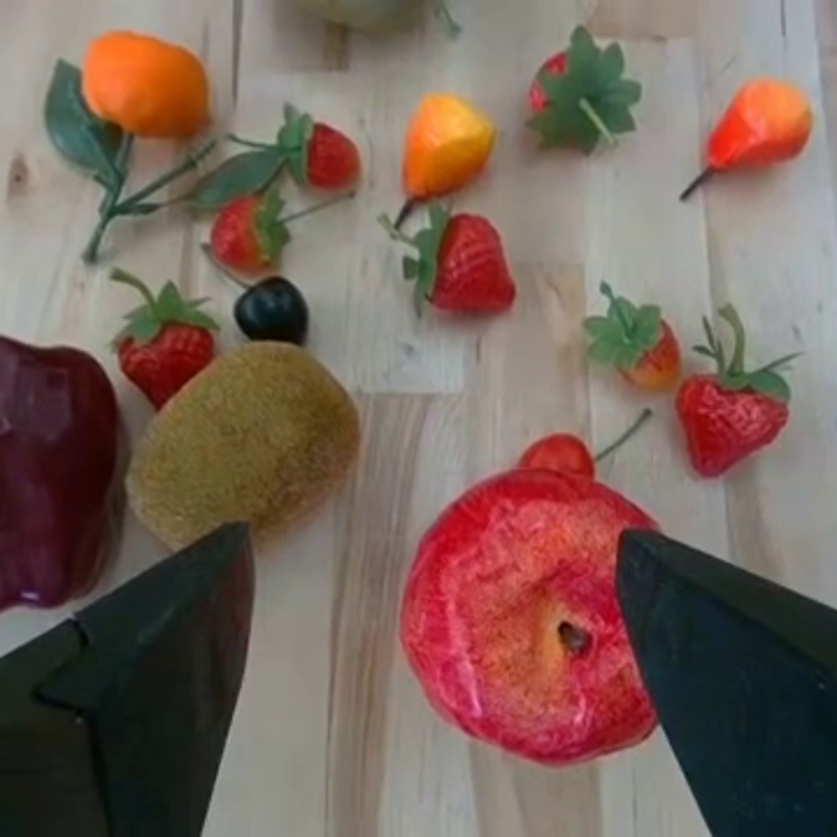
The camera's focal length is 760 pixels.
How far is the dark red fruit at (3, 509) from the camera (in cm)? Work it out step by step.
Physical size: about 7.7 cm
Edge pixels: (3, 338), (3, 610)
Size in pixels = 610 - 338 = 272 px
Depth = focal length * physical size / size in pixels = 760 * 7.7 / 272 = 21.5 cm
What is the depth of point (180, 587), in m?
0.08
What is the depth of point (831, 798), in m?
0.07
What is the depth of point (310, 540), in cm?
25.5
